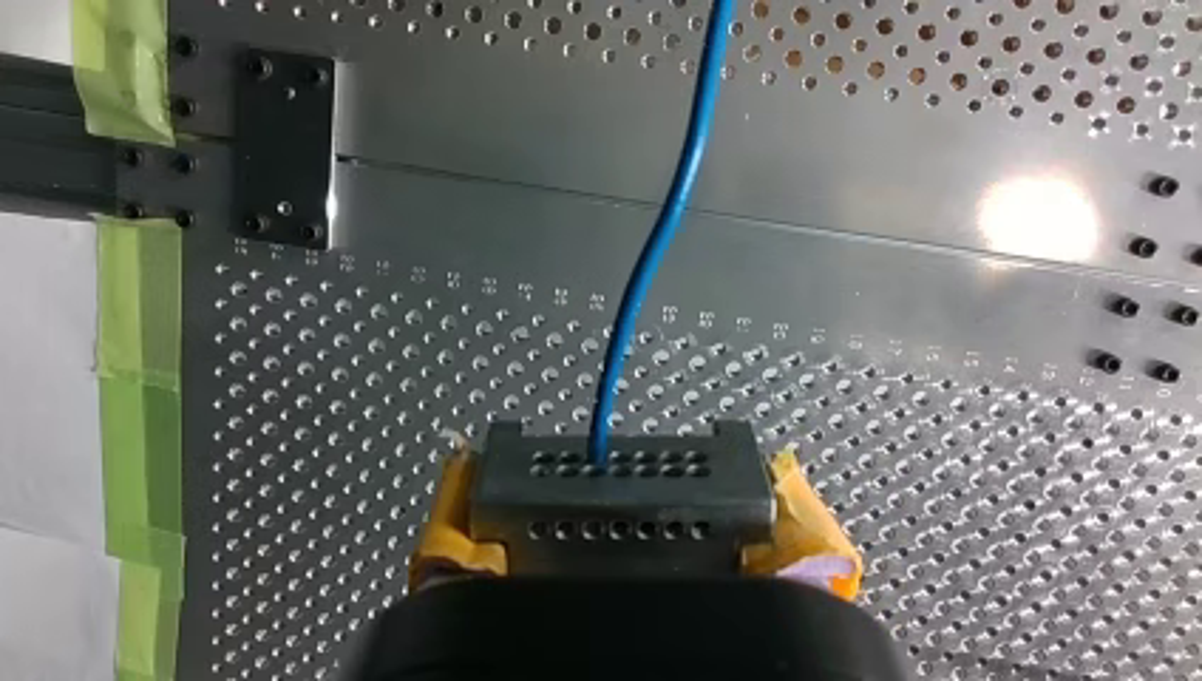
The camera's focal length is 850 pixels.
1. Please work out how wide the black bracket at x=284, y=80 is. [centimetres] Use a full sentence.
The physical width of the black bracket at x=284, y=80 comes out to 5.3cm.
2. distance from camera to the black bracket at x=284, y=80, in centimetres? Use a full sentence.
From the viewpoint of this photo, the black bracket at x=284, y=80 is 44.4cm away.
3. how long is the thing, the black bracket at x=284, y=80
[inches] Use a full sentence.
In real life, the black bracket at x=284, y=80 is about 3.8in long.
